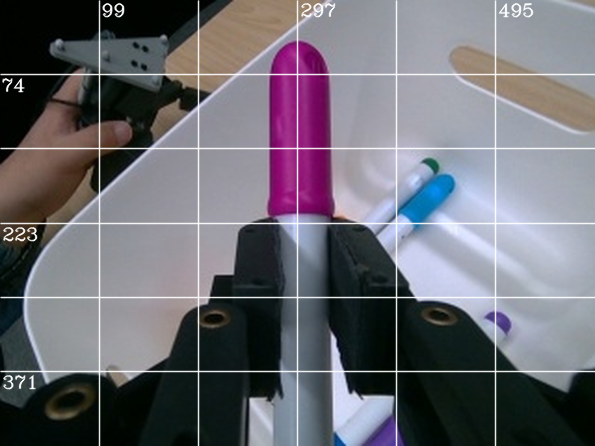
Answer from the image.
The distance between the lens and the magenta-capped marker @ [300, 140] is 94 mm.
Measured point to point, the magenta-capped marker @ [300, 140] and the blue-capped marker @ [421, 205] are 214 mm apart.
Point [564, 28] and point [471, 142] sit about 92 mm from each other.
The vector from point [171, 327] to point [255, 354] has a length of 215 mm.
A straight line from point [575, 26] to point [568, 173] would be 83 mm long.
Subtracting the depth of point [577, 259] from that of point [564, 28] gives -73 mm.
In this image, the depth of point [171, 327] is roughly 267 mm.
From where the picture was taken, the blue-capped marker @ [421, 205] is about 290 mm away.
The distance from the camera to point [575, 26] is 180 mm.
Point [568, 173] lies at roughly 233 mm from the camera.
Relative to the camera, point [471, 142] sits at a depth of 271 mm.
